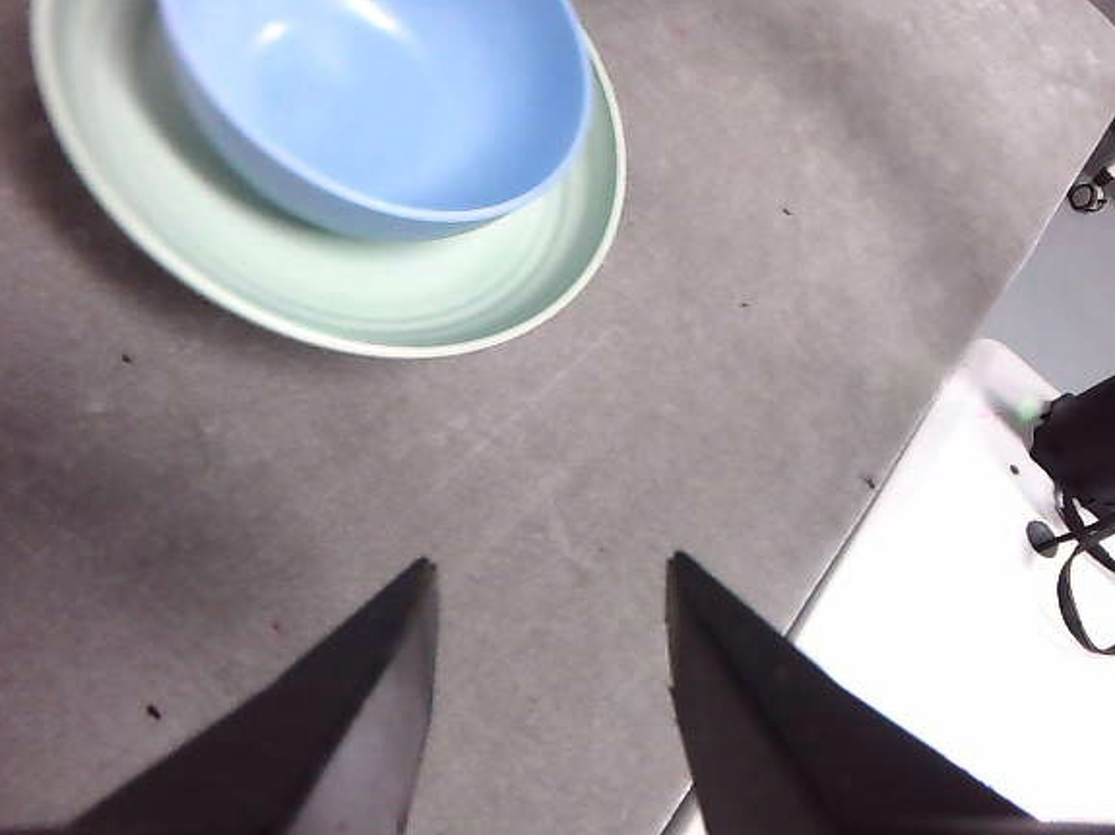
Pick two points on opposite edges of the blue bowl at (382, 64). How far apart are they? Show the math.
Physical size ≈ 16.0 cm
Edge pixels: (177, 72), (588, 72)
Size in pixels = 588 - 177 = 411 px
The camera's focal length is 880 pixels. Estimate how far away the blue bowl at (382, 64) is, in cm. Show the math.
Depth = focal length * physical size / size in pixels = 880 * 16.0 / 411 = 34.3 cm
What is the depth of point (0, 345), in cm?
30.0
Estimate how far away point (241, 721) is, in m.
0.08
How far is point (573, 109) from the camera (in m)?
0.36
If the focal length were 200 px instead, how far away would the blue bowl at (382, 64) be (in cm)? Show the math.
Depth = focal length * physical size / size in pixels = 200 * 16.0 / 411 = 7.8 cm
